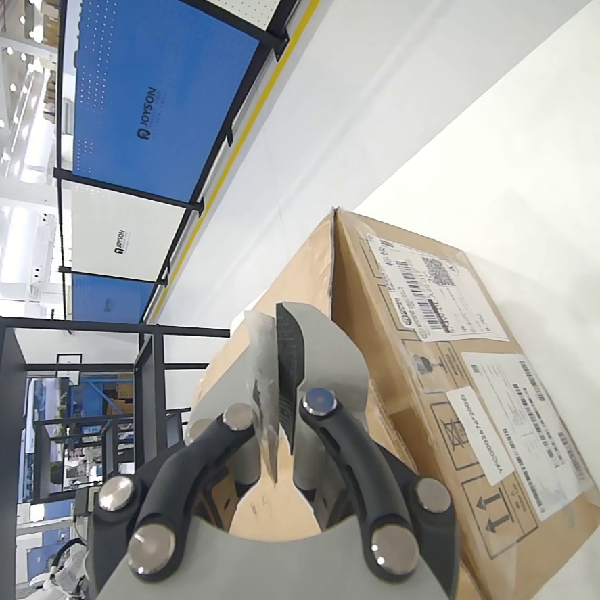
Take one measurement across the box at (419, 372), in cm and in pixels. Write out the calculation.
Physical size ~ 22.7 cm
Endpoints: (321, 223), (552, 574)
Size in pixels = sqrt((552 - 321)**2 + (574 - 223)**2) = 420 px
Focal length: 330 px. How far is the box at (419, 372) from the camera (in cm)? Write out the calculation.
Distance from the camera = focal length * physical size / size in pixels = 330 * 22.7 / 420 = 17.8 cm
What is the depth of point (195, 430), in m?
0.083
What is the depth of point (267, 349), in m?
0.106
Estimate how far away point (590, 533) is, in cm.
17.6
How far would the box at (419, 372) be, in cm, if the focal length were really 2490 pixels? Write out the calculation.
Distance from the camera = focal length * physical size / size in pixels = 2490 * 22.7 / 420 = 134.6 cm
